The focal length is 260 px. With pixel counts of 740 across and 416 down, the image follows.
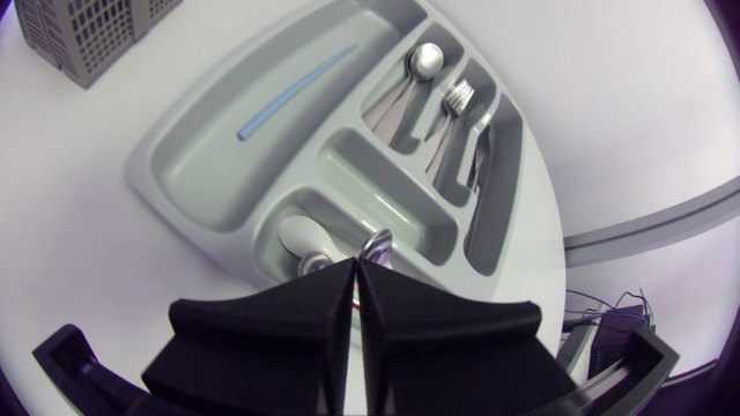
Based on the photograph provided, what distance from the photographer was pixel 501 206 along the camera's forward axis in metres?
0.256

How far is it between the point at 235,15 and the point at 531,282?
1.703 ft

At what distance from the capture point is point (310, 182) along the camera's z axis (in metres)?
0.153

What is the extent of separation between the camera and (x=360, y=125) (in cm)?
17.5

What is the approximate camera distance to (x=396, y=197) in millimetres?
207

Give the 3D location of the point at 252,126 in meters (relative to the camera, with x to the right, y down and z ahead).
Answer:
(-0.081, -0.052, 0.183)

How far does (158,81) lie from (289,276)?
0.187 metres

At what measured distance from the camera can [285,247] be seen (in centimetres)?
17.0

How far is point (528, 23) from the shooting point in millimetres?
358

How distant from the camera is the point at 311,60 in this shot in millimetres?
228

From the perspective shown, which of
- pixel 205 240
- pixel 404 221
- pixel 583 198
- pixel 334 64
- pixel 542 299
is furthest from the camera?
pixel 583 198

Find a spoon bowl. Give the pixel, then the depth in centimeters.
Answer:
(303,238), 17.5 centimeters

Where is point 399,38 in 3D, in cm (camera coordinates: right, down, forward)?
(5.3, -20.6, 30.1)

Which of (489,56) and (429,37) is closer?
(429,37)

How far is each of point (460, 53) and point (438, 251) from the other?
249 mm

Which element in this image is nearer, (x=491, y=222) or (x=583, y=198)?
(x=491, y=222)

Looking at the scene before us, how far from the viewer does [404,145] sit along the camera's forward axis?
219mm

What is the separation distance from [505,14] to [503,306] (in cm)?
57.0
